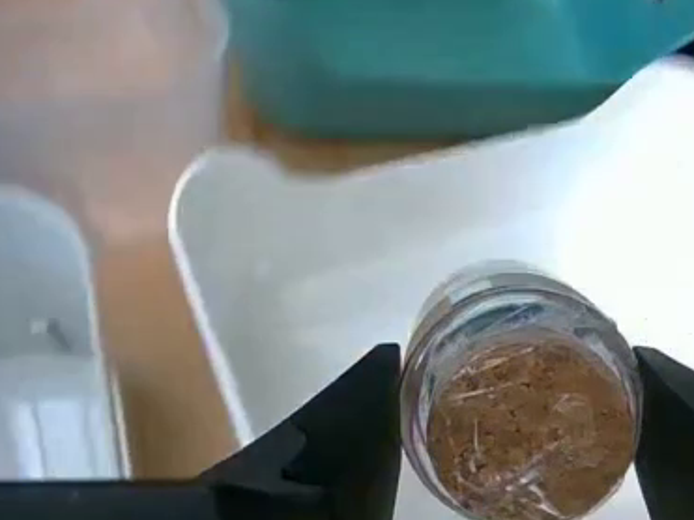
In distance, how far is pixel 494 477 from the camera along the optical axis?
3.49 inches

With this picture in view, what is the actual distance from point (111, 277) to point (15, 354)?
1.52 inches

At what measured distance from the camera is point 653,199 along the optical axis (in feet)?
0.750

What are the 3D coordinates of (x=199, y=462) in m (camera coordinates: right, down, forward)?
(-0.047, 0.066, 0.204)

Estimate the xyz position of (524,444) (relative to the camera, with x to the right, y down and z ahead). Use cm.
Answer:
(2.7, 2.8, 8.7)

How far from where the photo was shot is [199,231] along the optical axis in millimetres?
182

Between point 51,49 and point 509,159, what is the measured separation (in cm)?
20.0

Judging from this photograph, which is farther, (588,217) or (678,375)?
(588,217)

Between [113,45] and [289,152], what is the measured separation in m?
0.091

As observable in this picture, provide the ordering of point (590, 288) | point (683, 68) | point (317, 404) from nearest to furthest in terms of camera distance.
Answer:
point (317, 404) → point (683, 68) → point (590, 288)

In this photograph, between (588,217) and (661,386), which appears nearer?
(661,386)

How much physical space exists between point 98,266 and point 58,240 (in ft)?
0.261

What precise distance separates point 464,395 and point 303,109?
0.181 m

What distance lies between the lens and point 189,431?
0.685 ft

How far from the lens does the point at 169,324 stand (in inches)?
8.92

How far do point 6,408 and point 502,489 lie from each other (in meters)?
0.171

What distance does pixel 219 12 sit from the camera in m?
0.196

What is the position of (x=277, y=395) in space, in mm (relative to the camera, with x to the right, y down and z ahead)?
(-23, 47, 214)

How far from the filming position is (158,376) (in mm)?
217

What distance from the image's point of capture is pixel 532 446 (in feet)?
0.286

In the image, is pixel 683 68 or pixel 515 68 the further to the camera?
pixel 515 68

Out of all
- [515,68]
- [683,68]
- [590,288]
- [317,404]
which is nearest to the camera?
[317,404]

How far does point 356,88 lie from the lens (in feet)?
0.757
